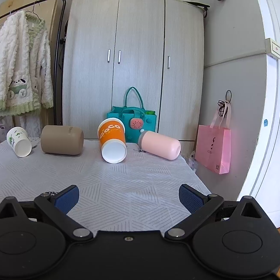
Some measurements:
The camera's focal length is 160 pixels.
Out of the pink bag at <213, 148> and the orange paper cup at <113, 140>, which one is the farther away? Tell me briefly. It's the pink bag.
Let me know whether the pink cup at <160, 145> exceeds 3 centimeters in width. yes
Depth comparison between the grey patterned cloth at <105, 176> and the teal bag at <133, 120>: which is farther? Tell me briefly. My answer is the teal bag.
